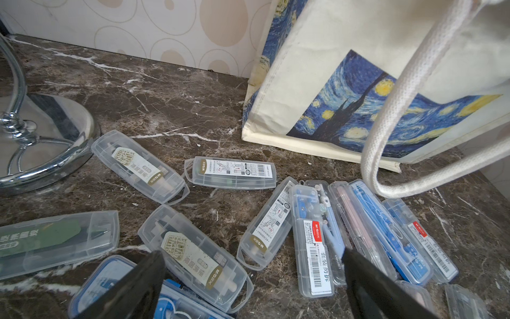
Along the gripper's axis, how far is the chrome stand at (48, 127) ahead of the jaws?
Looking down the gripper's axis, the fingertips are behind the chrome stand at (48, 127) by 16.1 cm.

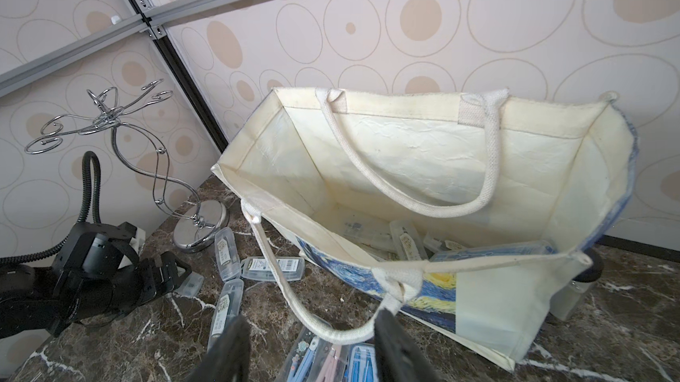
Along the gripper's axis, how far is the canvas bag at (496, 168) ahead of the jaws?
Looking down the gripper's axis, the fingertips are behind the canvas bag at (496, 168) by 17.7 cm.

